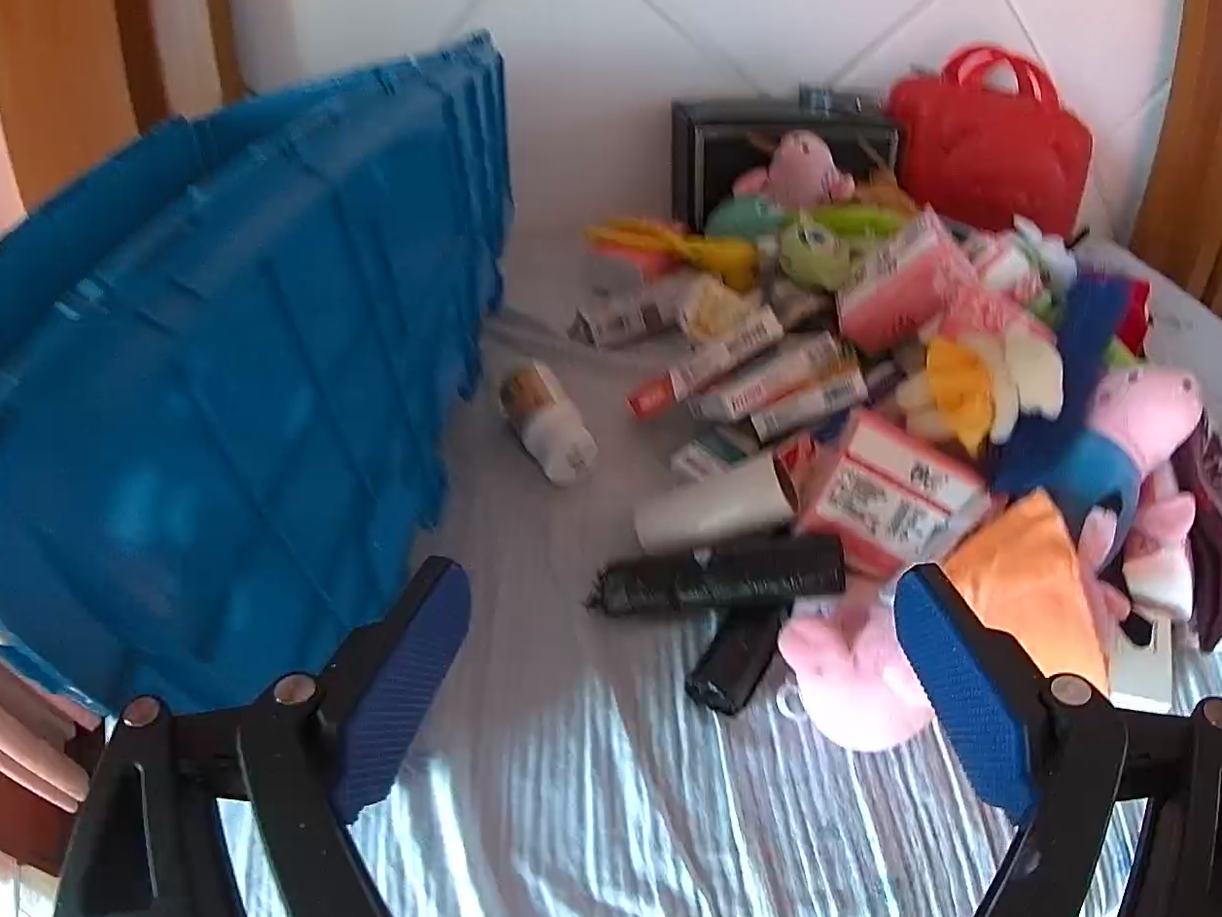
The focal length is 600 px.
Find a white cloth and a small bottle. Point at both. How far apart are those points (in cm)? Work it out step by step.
White cloth: pixel (640, 817), depth ≈ 27.3 cm
Small bottle: pixel (548, 420), depth ≈ 46.1 cm
Difference in the image plane ≈ 23.0 cm
Depth difference = 46.1 - 27.3 = 18.8 cm
Distance = √(difference in the image plane² + depth difference²) = √(23.0² + 18.8²) = 29.7 cm
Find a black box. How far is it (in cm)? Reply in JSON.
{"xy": [713, 163], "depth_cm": 66.3}
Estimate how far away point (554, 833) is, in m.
0.265
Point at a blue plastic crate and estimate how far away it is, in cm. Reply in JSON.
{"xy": [192, 376], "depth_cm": 13.1}
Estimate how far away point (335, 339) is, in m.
0.221
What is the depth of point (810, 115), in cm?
66.8
